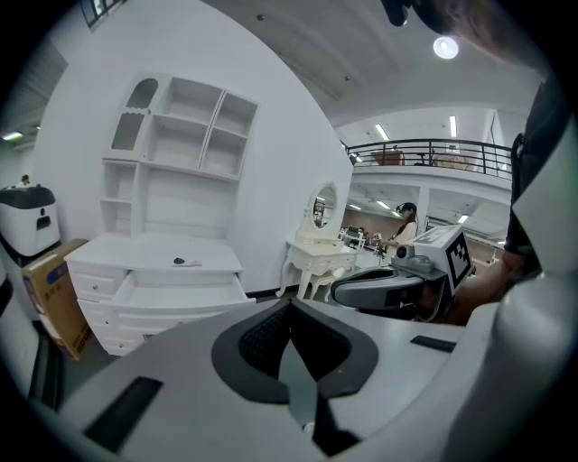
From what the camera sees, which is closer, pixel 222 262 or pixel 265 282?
pixel 222 262

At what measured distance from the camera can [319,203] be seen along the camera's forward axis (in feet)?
5.860

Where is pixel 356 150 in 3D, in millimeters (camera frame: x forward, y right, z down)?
(4223, 2494, -2980)

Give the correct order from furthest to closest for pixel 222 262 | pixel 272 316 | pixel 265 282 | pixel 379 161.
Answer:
pixel 379 161
pixel 265 282
pixel 222 262
pixel 272 316

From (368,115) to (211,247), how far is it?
5410 millimetres

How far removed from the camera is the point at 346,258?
1.645 metres

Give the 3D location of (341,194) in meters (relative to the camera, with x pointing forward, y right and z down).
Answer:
(1.995, 0.840, -0.583)

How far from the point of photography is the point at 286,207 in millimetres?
1504

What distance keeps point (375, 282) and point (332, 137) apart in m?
2.105

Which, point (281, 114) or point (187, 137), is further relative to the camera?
point (281, 114)

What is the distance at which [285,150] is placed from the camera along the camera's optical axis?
1314mm

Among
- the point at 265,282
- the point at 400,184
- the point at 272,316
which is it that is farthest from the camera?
the point at 400,184

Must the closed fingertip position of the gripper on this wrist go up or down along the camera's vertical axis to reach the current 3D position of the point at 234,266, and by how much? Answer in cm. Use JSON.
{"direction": "down", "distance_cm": 14.1}

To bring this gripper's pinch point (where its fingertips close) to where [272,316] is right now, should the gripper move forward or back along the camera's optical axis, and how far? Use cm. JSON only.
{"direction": "back", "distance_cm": 3.2}

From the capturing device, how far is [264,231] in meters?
1.421

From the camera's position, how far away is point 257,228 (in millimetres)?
1369

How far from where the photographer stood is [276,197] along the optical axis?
140.0cm

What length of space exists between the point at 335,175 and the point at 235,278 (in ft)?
6.010

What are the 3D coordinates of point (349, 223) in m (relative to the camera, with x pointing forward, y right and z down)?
(6.096, 2.938, -0.407)

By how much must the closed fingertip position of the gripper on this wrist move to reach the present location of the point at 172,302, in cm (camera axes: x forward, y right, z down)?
(35.5, -52.9, 26.7)

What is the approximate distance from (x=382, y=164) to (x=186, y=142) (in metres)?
4.768

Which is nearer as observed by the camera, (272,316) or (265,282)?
(272,316)

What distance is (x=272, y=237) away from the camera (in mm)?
1497

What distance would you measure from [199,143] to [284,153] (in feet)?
2.702

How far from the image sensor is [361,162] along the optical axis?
4149 millimetres

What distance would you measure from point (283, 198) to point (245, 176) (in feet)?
1.521

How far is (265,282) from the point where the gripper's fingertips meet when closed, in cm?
162.0
